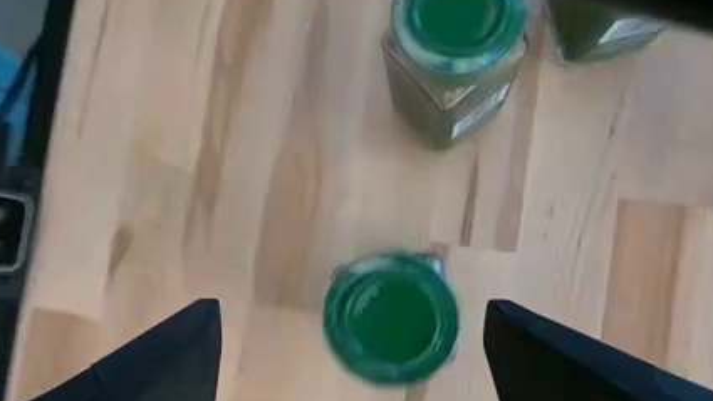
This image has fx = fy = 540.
<question>If a robot wrongly reported which side of the green-lidded spice jar seen at 390,301 the toppled green-capped jar seen at 599,32 is on, what did it report, left or right?</question>
<answer>left</answer>
<question>Suppose the robot wants the toppled green-capped jar seen at 599,32 to leave its view as fast as possible. Should it rotate the camera right or left?</question>
<answer>left</answer>
